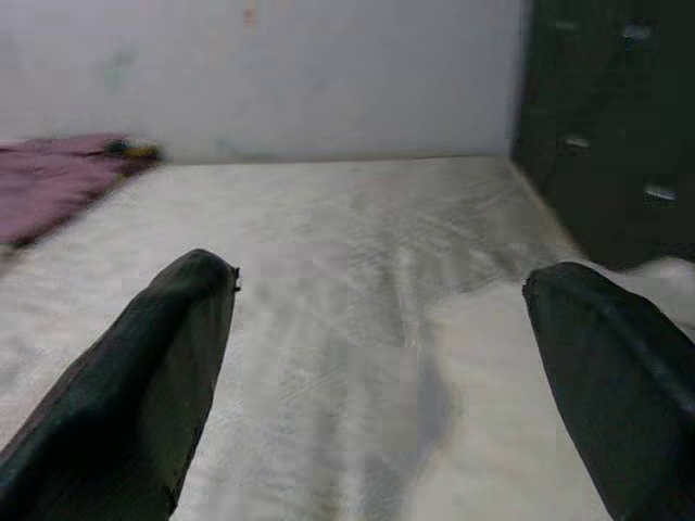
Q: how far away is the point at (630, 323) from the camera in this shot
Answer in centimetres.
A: 7.0 centimetres
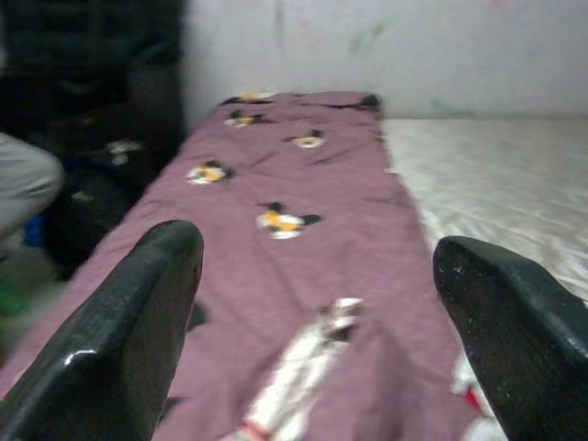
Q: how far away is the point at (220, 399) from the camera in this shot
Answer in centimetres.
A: 36.4 centimetres
